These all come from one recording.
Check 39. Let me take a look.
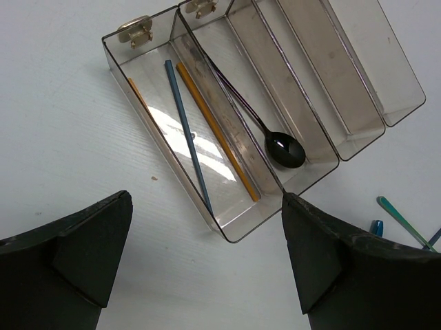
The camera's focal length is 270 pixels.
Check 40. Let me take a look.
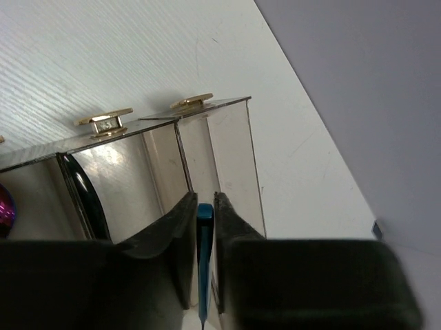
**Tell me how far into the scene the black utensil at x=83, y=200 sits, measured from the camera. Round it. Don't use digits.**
twenty-one centimetres

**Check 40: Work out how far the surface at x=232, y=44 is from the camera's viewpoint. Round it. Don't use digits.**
thirty-one centimetres

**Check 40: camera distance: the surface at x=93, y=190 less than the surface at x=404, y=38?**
yes

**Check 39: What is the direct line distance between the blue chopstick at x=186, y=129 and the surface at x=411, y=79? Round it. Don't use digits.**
twenty-nine centimetres

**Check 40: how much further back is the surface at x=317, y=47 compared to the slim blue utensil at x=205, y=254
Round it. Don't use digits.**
twenty centimetres

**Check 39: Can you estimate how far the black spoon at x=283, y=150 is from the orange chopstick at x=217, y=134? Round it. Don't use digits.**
eight centimetres

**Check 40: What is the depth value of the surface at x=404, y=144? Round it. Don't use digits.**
forty-two centimetres

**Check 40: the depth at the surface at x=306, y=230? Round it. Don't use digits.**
forty-seven centimetres

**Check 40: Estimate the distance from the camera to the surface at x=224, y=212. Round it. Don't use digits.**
eleven centimetres

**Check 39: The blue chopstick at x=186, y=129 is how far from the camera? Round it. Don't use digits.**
thirty-one centimetres

